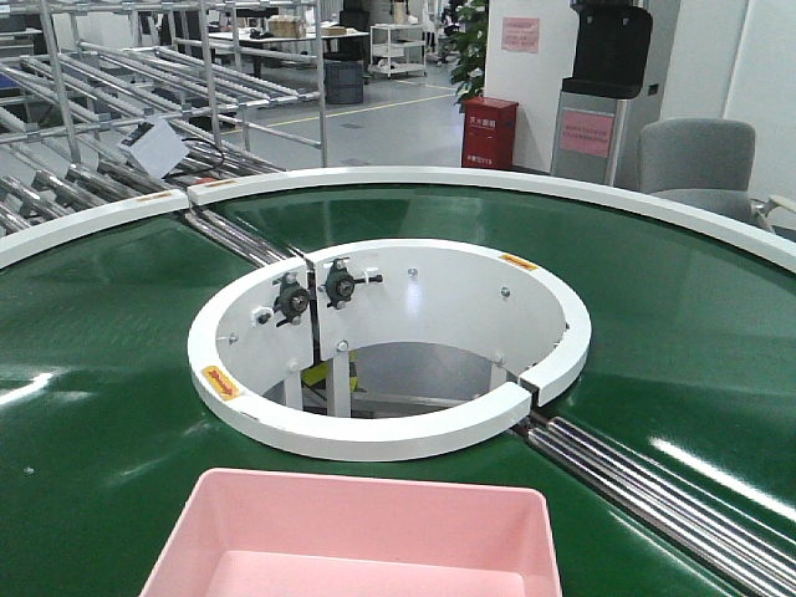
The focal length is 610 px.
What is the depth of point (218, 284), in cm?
117.9
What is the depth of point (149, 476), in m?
0.724
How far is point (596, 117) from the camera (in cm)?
325.2
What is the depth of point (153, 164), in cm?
191.2
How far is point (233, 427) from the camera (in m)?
0.786
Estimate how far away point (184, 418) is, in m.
0.833
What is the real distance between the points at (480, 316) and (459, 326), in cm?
6.1
